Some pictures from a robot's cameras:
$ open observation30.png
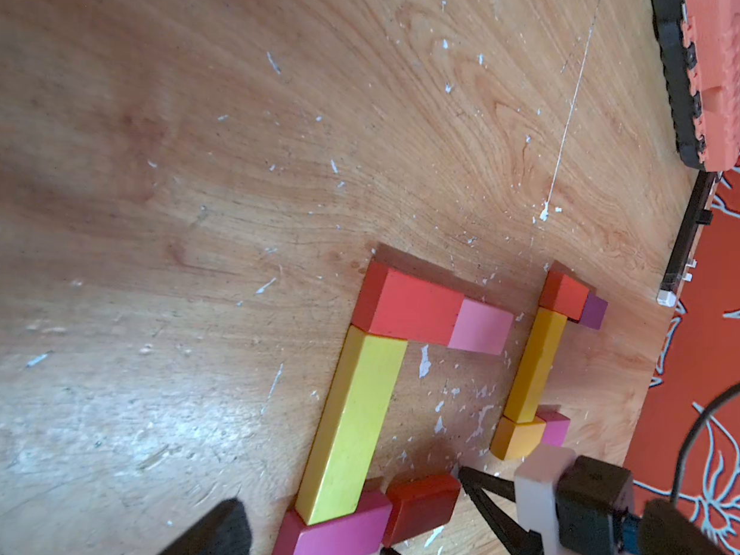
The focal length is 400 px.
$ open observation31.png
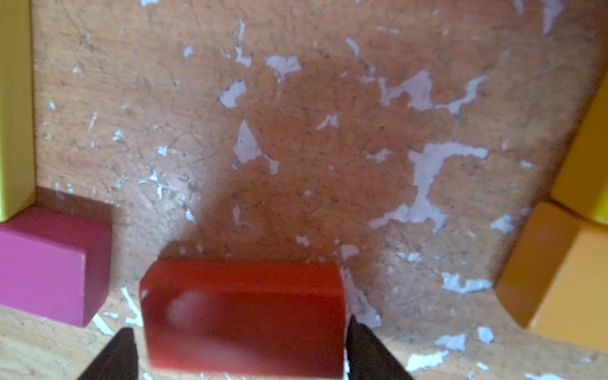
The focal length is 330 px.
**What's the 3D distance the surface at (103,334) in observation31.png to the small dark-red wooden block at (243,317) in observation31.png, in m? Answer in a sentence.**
Measured in 3D, the distance from the surface at (103,334) in observation31.png to the small dark-red wooden block at (243,317) in observation31.png is 0.066 m.

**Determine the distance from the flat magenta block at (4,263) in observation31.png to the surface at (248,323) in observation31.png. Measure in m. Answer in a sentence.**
From the flat magenta block at (4,263) in observation31.png to the surface at (248,323) in observation31.png it is 0.078 m.

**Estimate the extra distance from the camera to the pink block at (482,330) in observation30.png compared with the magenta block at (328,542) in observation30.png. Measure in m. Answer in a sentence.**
The difference in camera distance, the pink block at (482,330) in observation30.png minus the magenta block at (328,542) in observation30.png, is 0.040 m.

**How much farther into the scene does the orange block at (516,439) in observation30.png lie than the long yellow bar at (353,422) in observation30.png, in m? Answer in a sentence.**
Seen from the camera, the orange block at (516,439) in observation30.png lies further off than the long yellow bar at (353,422) in observation30.png by about 0.114 m.

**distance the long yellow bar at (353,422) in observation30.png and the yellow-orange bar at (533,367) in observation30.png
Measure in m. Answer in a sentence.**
The segment joining the long yellow bar at (353,422) in observation30.png and the yellow-orange bar at (533,367) in observation30.png has a length of 0.176 m.

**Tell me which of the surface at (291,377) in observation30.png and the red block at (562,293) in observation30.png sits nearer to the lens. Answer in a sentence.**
Checking the surface at (291,377) in observation30.png against the red block at (562,293) in observation30.png, the one with less depth is the surface at (291,377) in observation30.png.

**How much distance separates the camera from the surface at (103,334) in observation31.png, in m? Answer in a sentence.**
The camera is separated from the surface at (103,334) in observation31.png by 0.117 m.

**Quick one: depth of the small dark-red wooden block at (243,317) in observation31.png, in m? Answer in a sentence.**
From where the picture was taken, the small dark-red wooden block at (243,317) in observation31.png is about 0.095 m away.

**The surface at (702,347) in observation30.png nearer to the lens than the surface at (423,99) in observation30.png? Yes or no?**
no

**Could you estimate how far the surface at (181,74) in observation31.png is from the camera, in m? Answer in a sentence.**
The camera is separated from the surface at (181,74) in observation31.png by 0.087 m.

